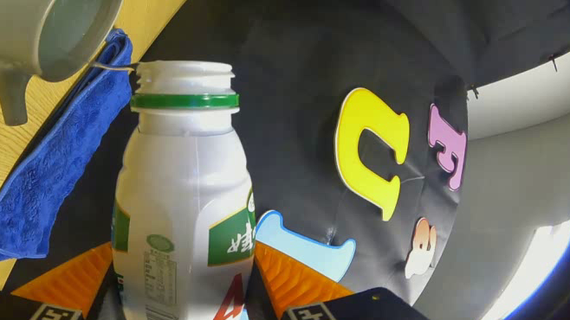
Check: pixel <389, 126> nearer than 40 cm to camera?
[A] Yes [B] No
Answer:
[B]
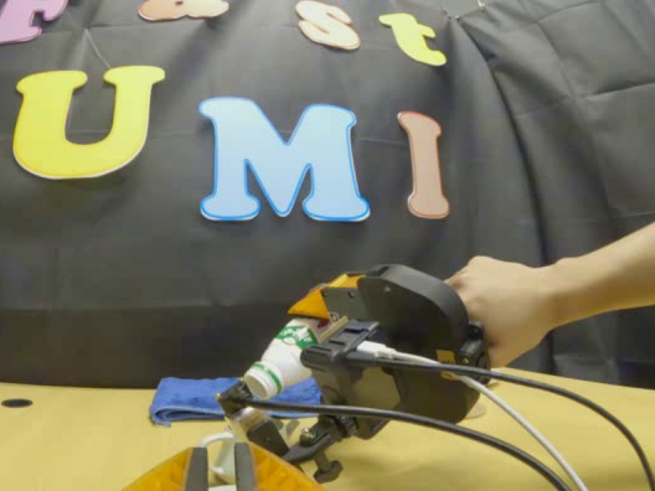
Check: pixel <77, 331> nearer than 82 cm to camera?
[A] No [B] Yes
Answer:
[B]
